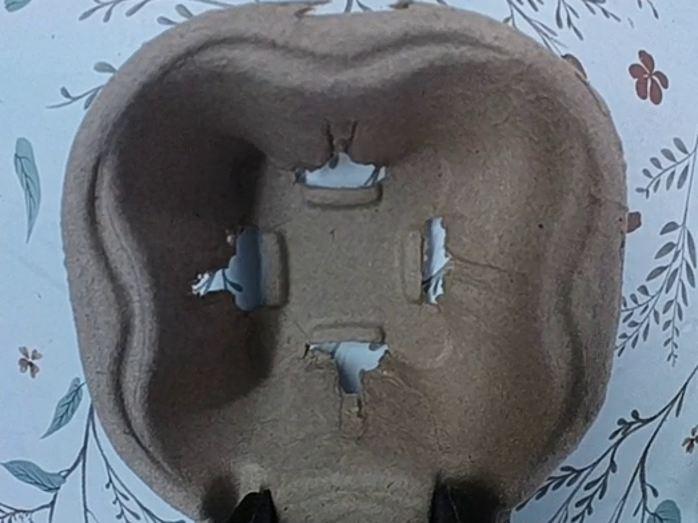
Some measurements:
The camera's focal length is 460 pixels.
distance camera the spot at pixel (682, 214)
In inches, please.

Depth: 5 inches.

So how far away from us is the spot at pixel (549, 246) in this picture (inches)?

Estimated at 3 inches.

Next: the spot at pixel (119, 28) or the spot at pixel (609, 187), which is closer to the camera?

The spot at pixel (609, 187), it seems.

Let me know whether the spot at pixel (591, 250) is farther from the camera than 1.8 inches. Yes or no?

yes

